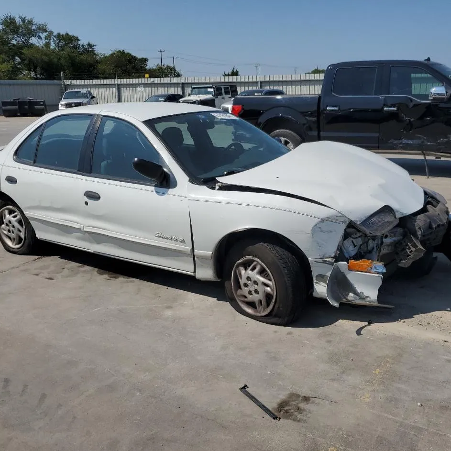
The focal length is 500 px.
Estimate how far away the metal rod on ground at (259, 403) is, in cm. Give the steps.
Edge pixels: (242, 385), (277, 420)
Real size ≈ 29.3 cm
Size in the image = √((277 - 242)² + (420 - 385)²) = 49 px
Depth = focal length · real size / size in the image = 500 · 29.3 / 49 = 299.0 cm
